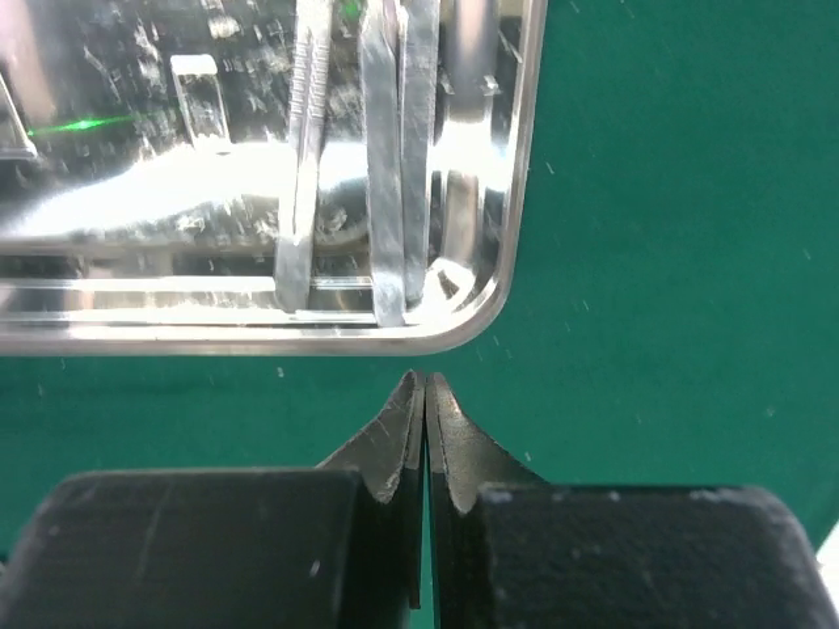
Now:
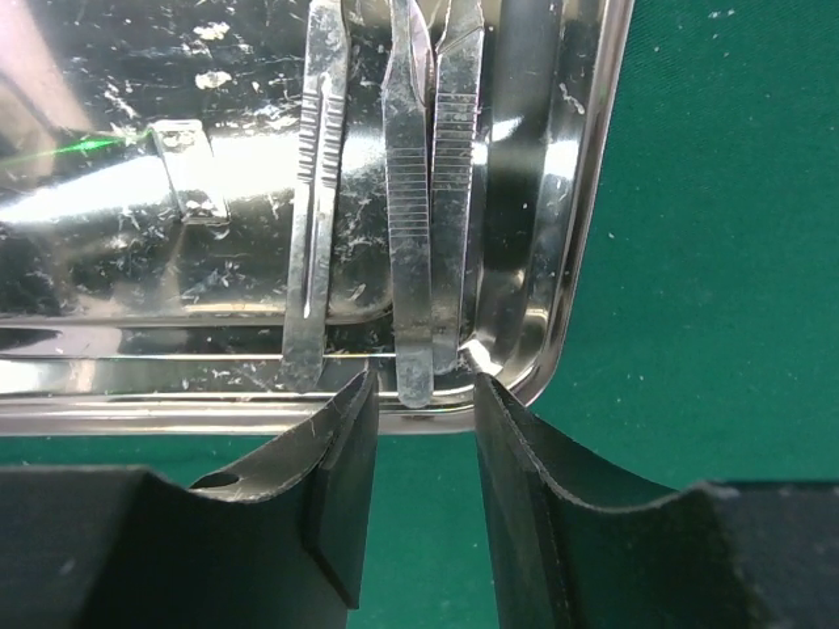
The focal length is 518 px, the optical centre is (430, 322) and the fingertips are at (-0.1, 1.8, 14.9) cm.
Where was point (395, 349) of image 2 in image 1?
[372, 276]
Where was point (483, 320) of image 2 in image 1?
[446, 249]
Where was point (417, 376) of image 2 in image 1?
[391, 301]
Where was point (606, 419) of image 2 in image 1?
[558, 348]
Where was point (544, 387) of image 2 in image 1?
[500, 309]
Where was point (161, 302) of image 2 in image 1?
[172, 230]
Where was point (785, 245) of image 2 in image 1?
[698, 184]
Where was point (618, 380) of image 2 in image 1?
[566, 309]
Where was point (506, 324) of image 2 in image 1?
[465, 252]
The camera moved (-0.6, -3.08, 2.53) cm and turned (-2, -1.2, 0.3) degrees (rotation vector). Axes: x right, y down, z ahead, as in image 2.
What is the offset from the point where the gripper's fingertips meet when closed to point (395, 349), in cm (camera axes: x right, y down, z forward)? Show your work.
Same point in image 1: (372, 276)
Lens distortion: small
Corrected for the turn = (372, 276) rotated by (2, 1.2, -0.3) degrees = (382, 258)
Parallax in y = 258 − 349 = -91 px
Pixels from centre = 258 − 322 = -64 px
Depth = (focal length × move down − pixels from centre × move ahead) / parallax = (518 × (-3.08) − (-64) × 2.53) / (-91) = (-1595.44 − (-161.92)) / (-91) = -1433.52 / (-91) = 15.8 cm
Right of the camera = (x − centre x) × depth / focal length = (395 − 430) × 15.8 / 518 = -1.1 cm
Down from the camera = (y − centre y) × depth / focal length = (349 − 322) × 15.8 / 518 = 0.8 cm
Offset = (right, down, depth) − fingertips = (-1.1, 0.8, 15.8) − (-0.1, 1.8, 14.9) = (-1.0, -1.0, 0.9) cm
Would the fingertips close on that exact spot? maybe
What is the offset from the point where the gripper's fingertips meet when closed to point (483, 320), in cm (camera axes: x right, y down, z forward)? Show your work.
Same point in image 1: (446, 249)
Lens distortion: small
Corrected for the turn = (446, 249) rotated by (2, 1.2, -0.3) degrees = (457, 230)
Parallax in y = 230 − 320 = -90 px
Pixels from centre = 230 − 322 = -92 px
Depth = (focal length × move down − pixels from centre × move ahead) / parallax = (518 × (-3.08) − (-92) × 2.53) / (-90) = (-1595.44 − (-232.76)) / (-90) = -1362.68 / (-90) = 15.1 cm
Right of the camera = (x − centre x) × depth / focal length = (483 − 430) × 15.1 / 518 = 1.5 cm
Down from the camera = (y − centre y) × depth / focal length = (320 − 322) × 15.1 / 518 = -0.1 cm
Offset = (right, down, depth) − fingertips = (1.5, -0.1, 15.1) − (-0.1, 1.8, 14.9) = (1.6, -1.9, 0.2) cm
Would the fingertips close on that exact spot? no
